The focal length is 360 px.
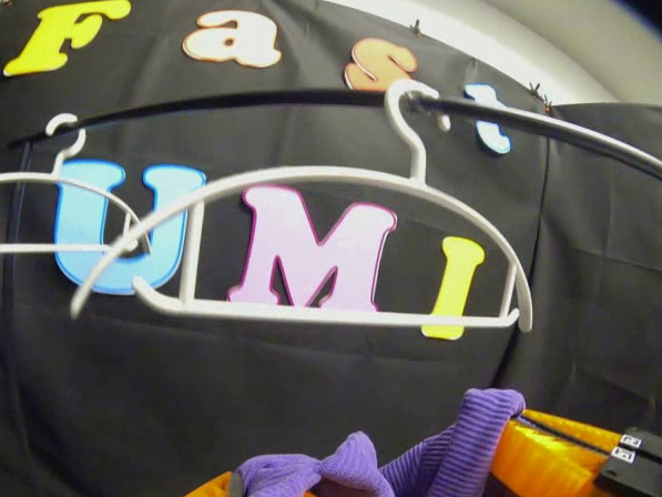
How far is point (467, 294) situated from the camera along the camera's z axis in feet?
2.717

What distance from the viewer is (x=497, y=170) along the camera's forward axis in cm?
88.8

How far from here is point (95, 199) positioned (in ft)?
1.999

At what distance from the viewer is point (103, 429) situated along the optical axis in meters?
0.570

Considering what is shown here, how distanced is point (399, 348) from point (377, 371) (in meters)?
0.075

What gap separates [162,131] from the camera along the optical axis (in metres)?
0.666

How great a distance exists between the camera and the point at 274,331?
67.4 centimetres

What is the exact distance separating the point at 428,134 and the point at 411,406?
74.5 centimetres

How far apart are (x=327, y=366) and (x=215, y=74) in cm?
78.3

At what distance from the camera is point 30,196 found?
55.9 cm

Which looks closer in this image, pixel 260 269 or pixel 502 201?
pixel 260 269

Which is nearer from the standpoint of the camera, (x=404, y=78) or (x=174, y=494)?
(x=174, y=494)

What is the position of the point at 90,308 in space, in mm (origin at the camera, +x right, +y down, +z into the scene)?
(-478, 124, 582)

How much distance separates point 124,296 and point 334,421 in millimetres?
547

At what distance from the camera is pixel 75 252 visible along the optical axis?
0.594 meters

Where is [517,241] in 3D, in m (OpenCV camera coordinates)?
(0.513, -0.044, 0.879)

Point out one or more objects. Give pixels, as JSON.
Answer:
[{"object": "purple clothes", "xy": [366, 486]}, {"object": "rail", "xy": [571, 131]}]
